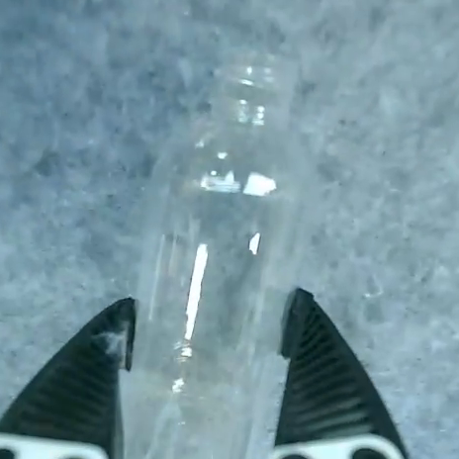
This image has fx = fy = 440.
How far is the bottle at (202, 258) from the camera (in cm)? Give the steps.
Physical size ≈ 4.3 cm
Edge pixels: (145, 250), (291, 271)
Size in pixels = √((291 − 145)² + (271 − 250)²) = 148 px
Depth = focal length × physical size / size in pixels = 440 × 4.3 / 148 = 12.8 cm
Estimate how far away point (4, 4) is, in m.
0.111
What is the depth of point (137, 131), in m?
0.122
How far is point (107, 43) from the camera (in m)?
0.114
